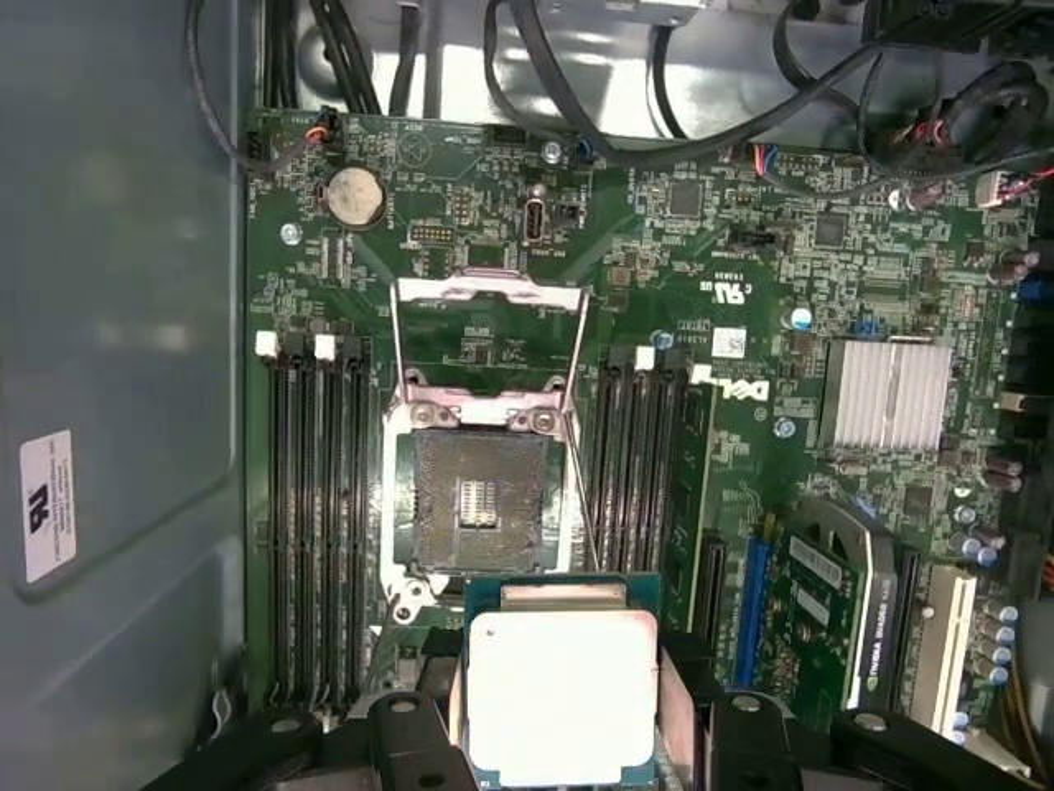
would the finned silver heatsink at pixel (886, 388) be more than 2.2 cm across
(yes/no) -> yes
